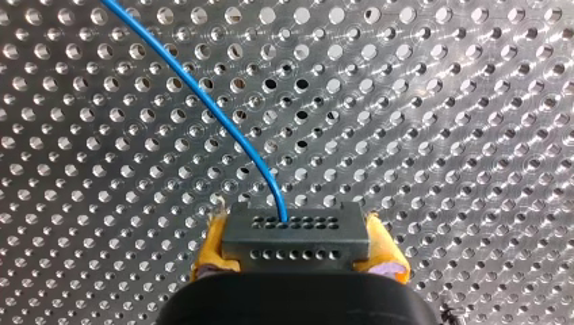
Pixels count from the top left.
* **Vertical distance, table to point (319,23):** 0.0 cm
